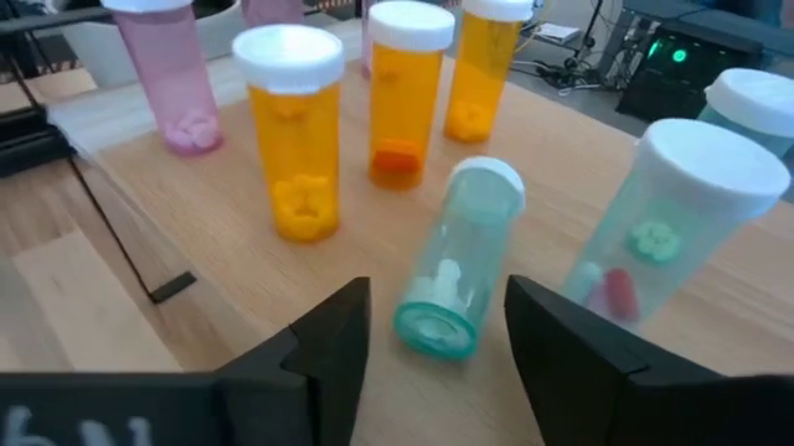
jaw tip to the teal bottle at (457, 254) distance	12 millimeters
